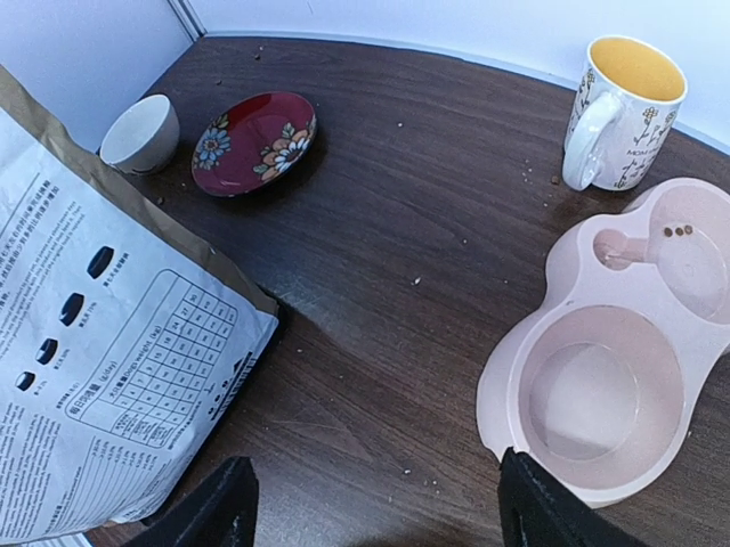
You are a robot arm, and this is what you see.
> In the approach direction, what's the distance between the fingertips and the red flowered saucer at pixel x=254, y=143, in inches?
It's 14.9 in.
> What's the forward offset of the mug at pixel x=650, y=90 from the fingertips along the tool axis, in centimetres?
Around 22.4 cm to go.
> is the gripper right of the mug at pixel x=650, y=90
no
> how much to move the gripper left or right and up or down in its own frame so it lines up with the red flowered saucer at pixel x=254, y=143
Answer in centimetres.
You'd move 13.7 cm to the left and 5.5 cm up.
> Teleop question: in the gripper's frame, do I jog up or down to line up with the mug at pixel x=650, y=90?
For pointing at the mug at pixel x=650, y=90, the required vertical shift in the gripper's frame is up.
